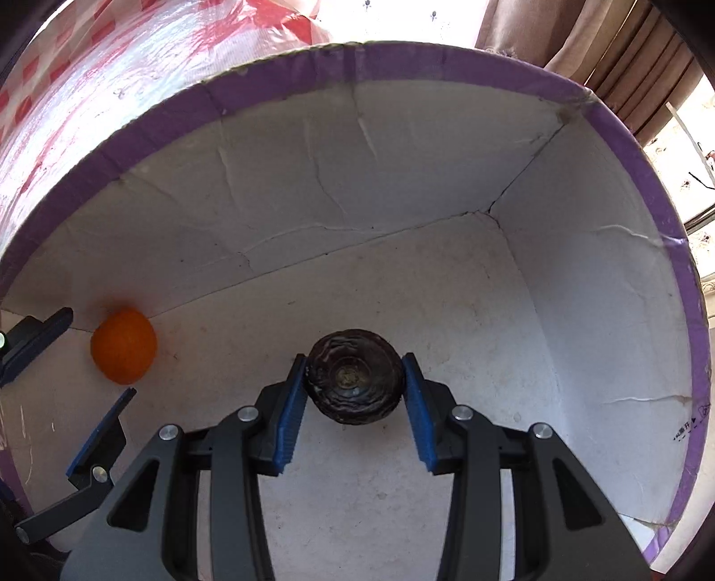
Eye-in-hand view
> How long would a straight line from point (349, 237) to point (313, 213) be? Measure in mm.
34
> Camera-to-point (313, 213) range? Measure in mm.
119
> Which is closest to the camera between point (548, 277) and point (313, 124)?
point (313, 124)
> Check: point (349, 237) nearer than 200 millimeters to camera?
yes
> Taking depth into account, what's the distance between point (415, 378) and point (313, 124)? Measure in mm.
94
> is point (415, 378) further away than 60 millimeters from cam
yes
